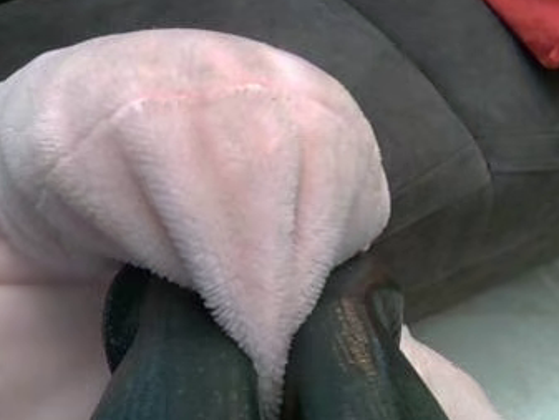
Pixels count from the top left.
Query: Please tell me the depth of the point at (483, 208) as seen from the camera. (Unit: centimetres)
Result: 76.9 cm
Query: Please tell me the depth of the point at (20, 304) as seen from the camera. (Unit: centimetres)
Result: 11.1 cm
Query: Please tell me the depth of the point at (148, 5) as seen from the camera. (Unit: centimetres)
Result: 80.3 cm
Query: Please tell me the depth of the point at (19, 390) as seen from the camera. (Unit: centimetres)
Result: 10.9 cm
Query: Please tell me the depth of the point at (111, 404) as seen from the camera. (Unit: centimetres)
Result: 6.0 cm
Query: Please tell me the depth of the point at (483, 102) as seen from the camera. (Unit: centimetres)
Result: 78.1 cm
